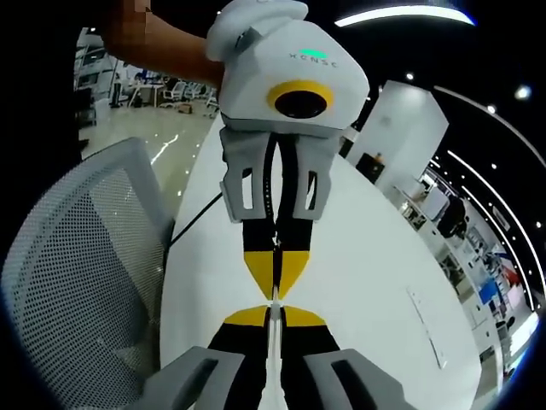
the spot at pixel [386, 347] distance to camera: 23.3 cm
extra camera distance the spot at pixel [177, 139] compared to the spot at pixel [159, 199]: 248.1 cm
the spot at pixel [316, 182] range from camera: 12.8 cm
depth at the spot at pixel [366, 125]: 260.2 cm
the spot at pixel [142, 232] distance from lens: 22.0 cm
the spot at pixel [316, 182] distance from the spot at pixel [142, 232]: 25.3 cm
